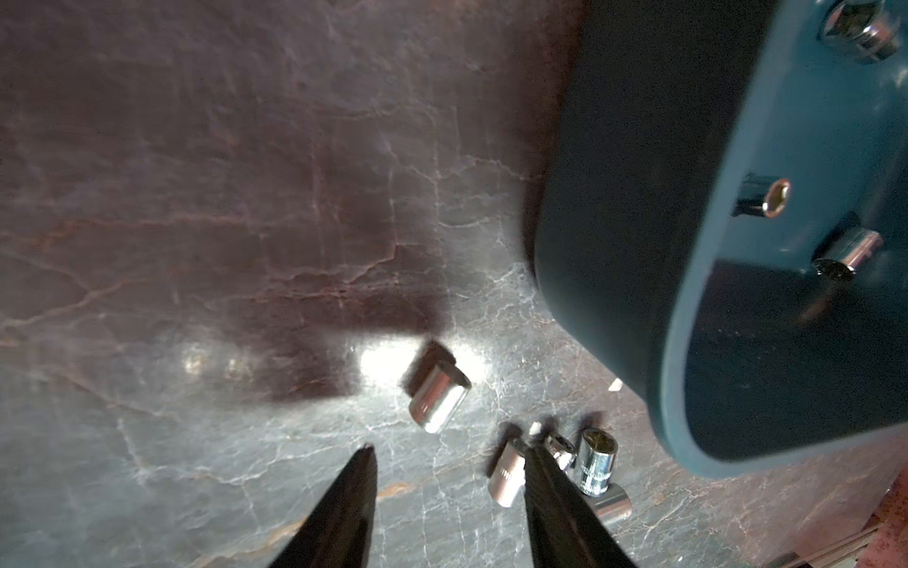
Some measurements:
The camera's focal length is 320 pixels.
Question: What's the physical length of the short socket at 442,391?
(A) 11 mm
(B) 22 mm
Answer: (B)

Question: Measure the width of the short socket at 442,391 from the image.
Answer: 15 mm

